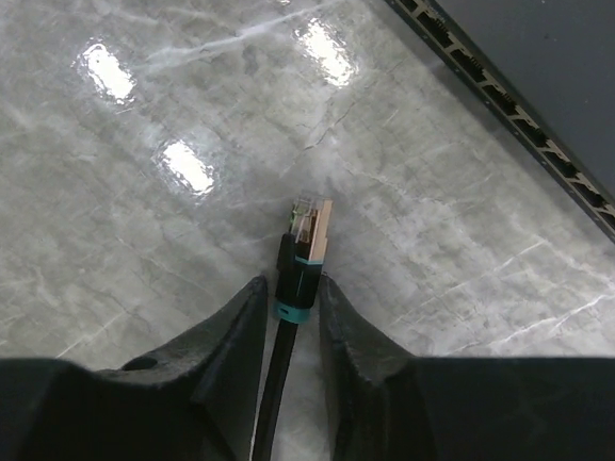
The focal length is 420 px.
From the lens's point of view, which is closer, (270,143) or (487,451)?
(487,451)

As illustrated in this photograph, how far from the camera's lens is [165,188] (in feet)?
0.468

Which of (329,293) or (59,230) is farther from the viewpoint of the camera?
(59,230)

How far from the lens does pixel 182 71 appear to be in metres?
0.134

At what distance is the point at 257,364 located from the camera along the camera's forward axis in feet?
0.426

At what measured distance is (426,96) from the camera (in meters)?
0.138

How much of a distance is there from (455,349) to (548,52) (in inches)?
4.15

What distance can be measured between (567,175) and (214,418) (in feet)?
0.425

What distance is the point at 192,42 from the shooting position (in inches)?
5.21

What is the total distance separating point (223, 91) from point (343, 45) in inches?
1.63

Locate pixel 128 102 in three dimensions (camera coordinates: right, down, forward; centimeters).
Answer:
(-5.8, -4.2, 13.6)

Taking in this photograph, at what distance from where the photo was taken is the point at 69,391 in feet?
0.116

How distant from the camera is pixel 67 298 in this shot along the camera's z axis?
5.92 inches

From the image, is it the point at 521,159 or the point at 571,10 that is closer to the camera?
the point at 571,10

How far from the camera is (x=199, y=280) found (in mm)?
150

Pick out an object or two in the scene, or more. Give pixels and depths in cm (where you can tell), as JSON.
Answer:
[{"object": "dark switch", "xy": [565, 35], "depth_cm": 11.2}, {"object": "plug", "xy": [309, 225], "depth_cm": 13.6}, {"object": "switch port", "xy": [510, 103]}, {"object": "marble table", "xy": [64, 248], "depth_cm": 14.6}]

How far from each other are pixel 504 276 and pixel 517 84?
0.231 feet

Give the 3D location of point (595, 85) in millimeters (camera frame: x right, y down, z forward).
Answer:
(80, -40, 116)
